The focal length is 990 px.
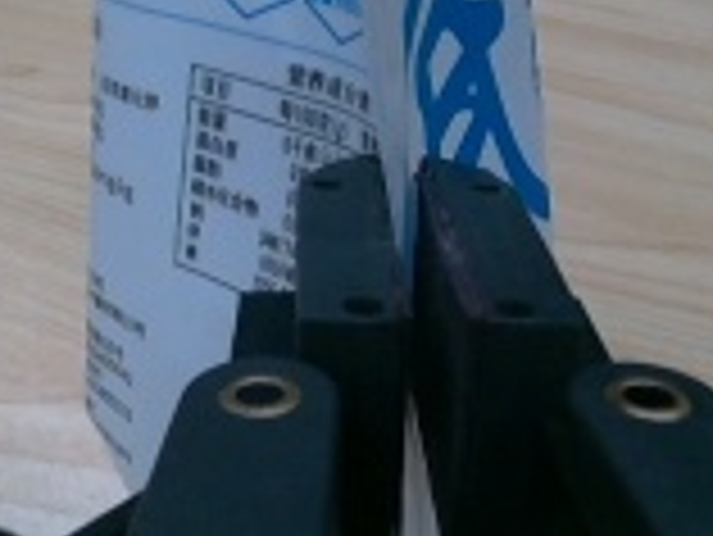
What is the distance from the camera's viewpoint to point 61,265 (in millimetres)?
250

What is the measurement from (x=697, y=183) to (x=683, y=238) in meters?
0.025

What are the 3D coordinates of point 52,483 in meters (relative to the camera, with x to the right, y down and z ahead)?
(-0.063, 0.044, 0.204)

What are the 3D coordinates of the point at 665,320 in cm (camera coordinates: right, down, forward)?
(7.4, 1.2, 24.0)

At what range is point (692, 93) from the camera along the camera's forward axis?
12.24 inches

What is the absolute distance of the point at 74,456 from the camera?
0.685 ft

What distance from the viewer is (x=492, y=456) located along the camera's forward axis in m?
0.079

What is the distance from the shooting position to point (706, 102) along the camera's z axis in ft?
1.007

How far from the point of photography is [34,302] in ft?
0.787

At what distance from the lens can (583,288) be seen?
24.7 centimetres

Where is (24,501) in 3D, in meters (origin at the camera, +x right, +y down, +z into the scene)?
(-0.067, 0.047, 0.200)

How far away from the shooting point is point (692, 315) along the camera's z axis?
24.1 cm

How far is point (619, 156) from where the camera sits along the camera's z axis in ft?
0.943
